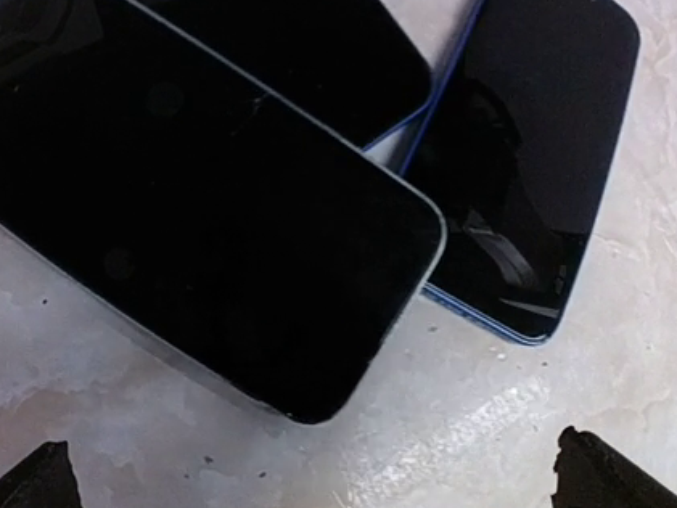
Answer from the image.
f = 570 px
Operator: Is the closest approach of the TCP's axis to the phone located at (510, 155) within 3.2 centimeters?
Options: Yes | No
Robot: No
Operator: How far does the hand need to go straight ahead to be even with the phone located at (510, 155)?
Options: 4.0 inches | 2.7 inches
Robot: 4.0 inches
